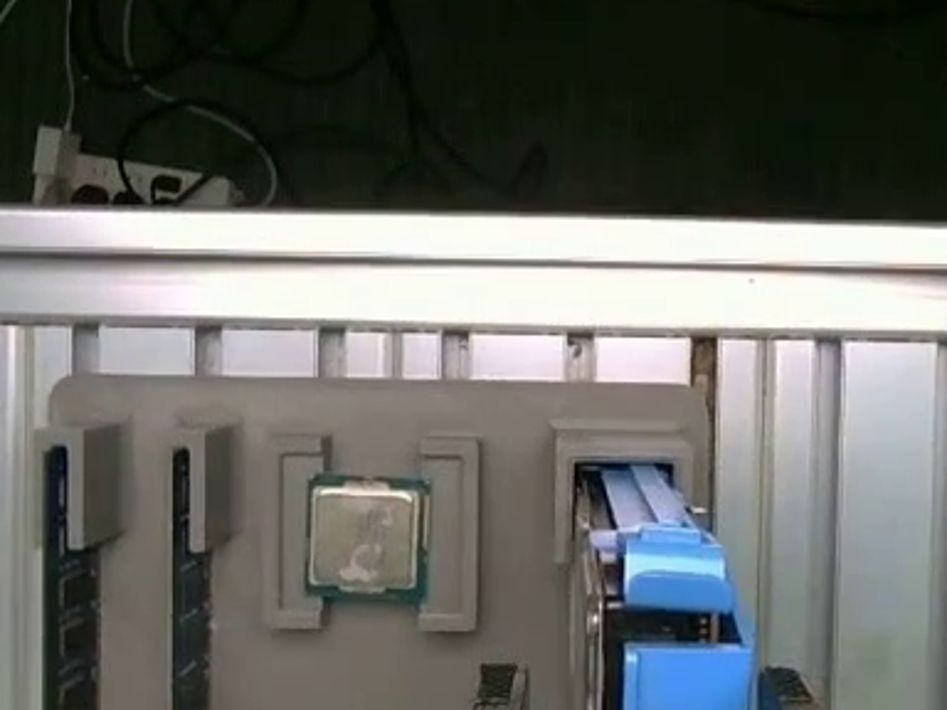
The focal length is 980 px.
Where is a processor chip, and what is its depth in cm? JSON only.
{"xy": [368, 536], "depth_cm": 29.2}
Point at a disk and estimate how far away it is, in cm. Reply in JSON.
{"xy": [684, 647], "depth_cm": 15.6}
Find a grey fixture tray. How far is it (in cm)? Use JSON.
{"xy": [516, 430], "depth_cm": 30.5}
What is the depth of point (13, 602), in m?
0.312
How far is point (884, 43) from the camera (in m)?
1.129
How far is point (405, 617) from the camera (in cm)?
30.4
